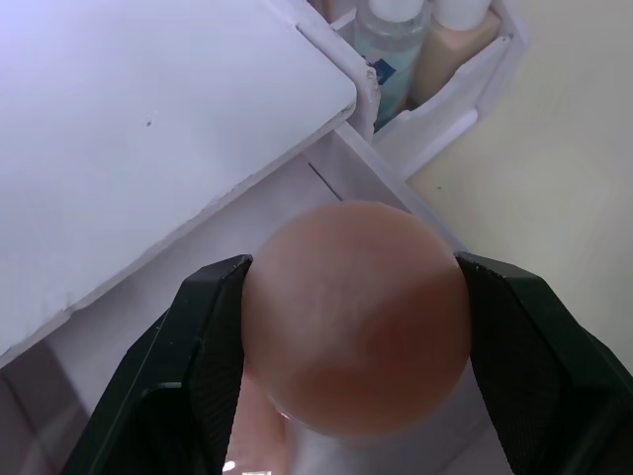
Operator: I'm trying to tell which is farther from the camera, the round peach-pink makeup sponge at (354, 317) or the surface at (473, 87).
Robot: I'd go with the surface at (473, 87).
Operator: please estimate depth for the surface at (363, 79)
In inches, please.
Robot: Close to 4.5 inches.
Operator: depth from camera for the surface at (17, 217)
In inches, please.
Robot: It's roughly 3.9 inches from the lens.
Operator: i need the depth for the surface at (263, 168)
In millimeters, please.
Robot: Depth: 105 millimeters.
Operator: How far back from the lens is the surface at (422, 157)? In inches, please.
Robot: It's roughly 9.0 inches from the lens.
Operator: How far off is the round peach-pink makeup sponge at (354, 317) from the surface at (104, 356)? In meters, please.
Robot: About 0.093 meters, straight-line.
